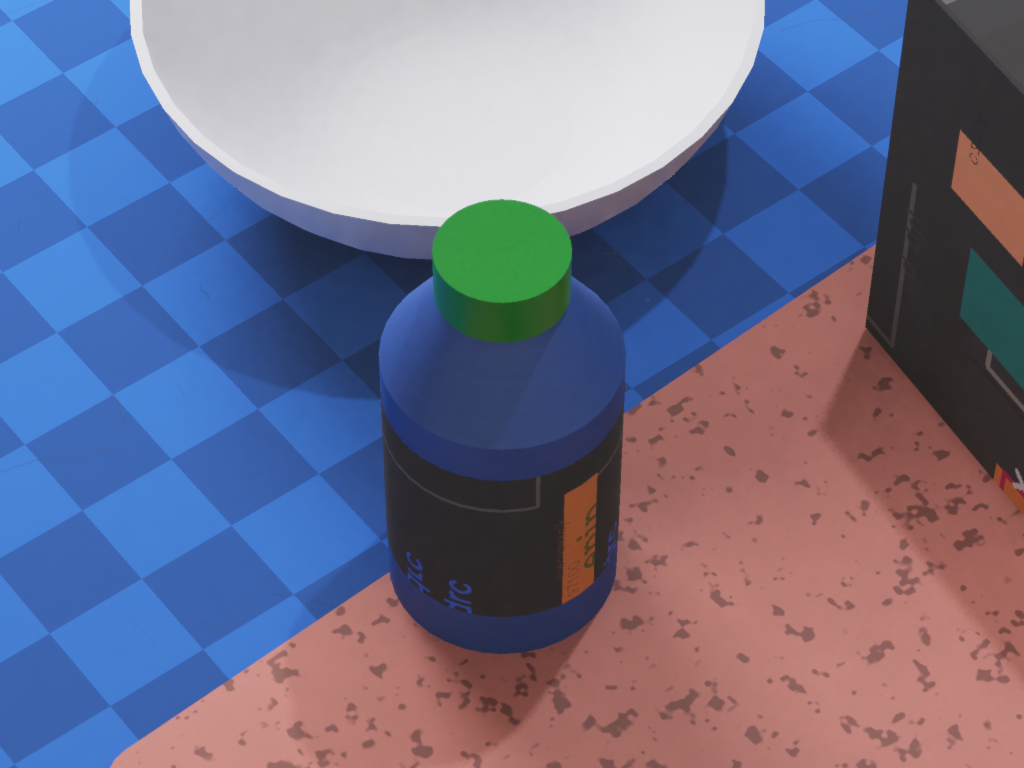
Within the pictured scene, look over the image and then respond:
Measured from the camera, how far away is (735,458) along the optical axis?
790mm

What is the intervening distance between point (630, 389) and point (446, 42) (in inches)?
5.12

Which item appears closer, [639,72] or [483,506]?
[483,506]

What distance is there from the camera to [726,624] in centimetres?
75.8

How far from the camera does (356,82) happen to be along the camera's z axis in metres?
0.87

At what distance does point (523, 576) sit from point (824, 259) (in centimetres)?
15.1

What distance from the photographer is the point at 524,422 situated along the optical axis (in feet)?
2.27

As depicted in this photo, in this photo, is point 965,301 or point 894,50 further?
point 894,50

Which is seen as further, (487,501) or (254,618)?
(254,618)

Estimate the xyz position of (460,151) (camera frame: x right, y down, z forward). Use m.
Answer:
(-0.014, -0.062, 0.853)

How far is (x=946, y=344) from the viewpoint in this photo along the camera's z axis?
77.9 centimetres

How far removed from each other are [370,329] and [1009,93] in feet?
0.63

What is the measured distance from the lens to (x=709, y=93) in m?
0.83

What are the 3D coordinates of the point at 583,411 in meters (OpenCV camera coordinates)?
(0.016, 0.006, 0.697)

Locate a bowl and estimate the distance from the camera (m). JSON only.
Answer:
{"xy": [443, 103], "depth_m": 0.864}

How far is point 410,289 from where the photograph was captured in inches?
32.54

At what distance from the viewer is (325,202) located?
77.7 cm

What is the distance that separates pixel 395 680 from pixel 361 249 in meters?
0.12
